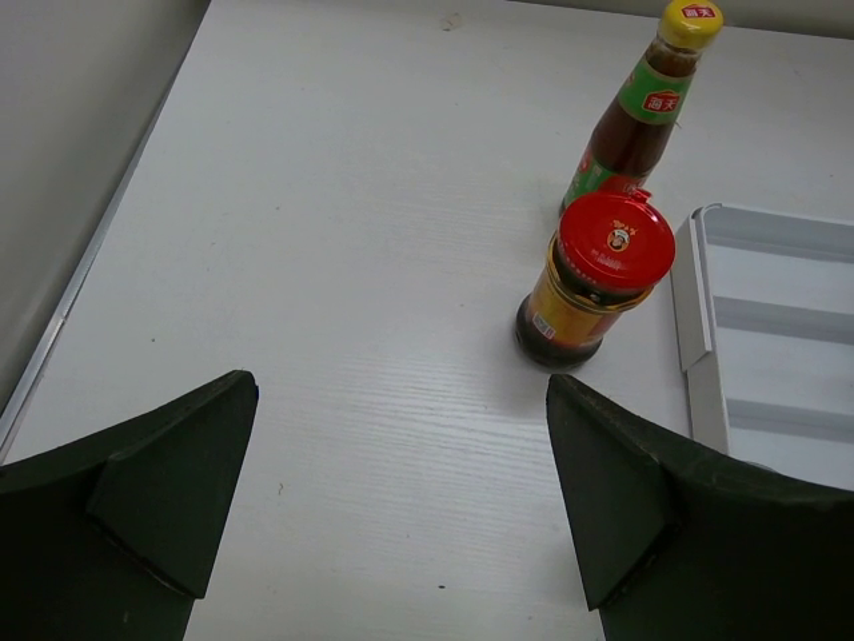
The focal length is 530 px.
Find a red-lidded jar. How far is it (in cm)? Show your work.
Pixel: (611, 247)
Opposite edges: (552, 241), (627, 310)
Size in the image = √((627 - 552)² + (310 - 241)²) = 102 px
Actual size ≈ 5.9 cm
Distance = focal length × actual size / size in the image = 530 × 5.9 / 102 = 30.7 cm
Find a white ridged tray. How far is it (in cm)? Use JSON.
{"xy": [763, 279], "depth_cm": 43.7}
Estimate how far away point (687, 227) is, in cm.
41.4
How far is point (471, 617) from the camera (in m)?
0.326
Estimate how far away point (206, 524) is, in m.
0.119
